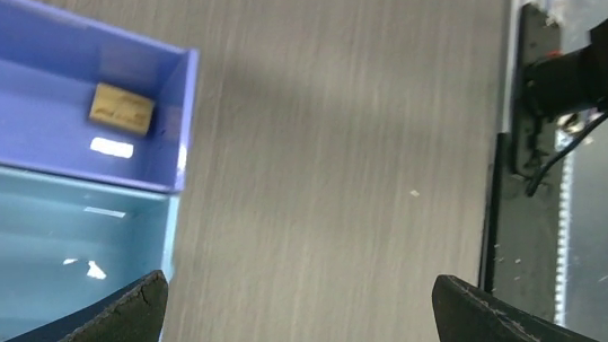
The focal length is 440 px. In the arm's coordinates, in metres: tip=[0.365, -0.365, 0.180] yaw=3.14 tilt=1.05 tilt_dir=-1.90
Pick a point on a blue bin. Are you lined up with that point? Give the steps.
Blue bin: pixel (31, 61)
Going straight down, the gripper lands at: (185, 274)
Error right in the picture ≈ -0.091 m
Error up in the picture ≈ 0.117 m
Picture right, in the arm's axes = (cos(yaw), sin(yaw)) = (cos(3.14), sin(3.14)) = (-1.000, 0.002)
Picture up, in the arm's axes = (-sin(yaw), cos(yaw)) = (-0.002, -1.000)
Move = error right × picture right + error up × picture up = -0.091 × (-1.000, 0.002) + 0.117 × (-0.002, -1.000) = (0.091, -0.117) m
Goal = tip + move = (0.365, -0.365) + (0.091, -0.117) = (0.456, -0.482) m
Distance to move = √(0.091² + (-0.117)²) = 0.148 m
Lined up (within 0.02 m)? 0.148 ≥ 0.02, so no
